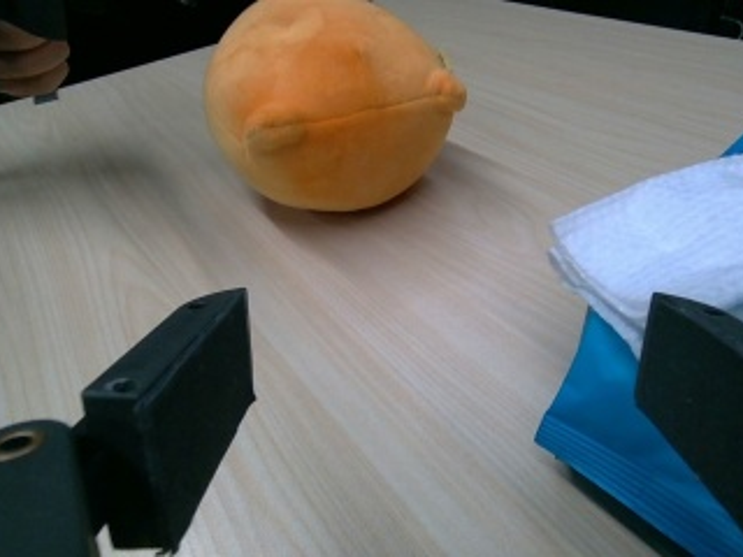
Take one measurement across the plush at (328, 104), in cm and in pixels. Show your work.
Real span ≈ 11.9 cm
Edges: (228, 29), (421, 174)
Span in pixels = √((421 − 228)² + (174 − 29)²) = 241 px
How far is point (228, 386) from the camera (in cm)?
8.6
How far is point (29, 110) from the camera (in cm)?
48.4
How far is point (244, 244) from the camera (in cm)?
27.8
